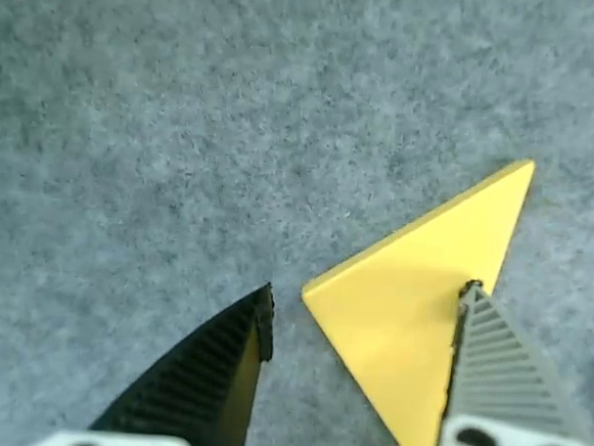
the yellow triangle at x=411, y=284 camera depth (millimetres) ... 124
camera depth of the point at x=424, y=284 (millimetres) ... 124
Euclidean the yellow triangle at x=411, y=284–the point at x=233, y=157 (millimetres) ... 60
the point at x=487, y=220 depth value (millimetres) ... 119
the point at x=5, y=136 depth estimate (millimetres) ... 138
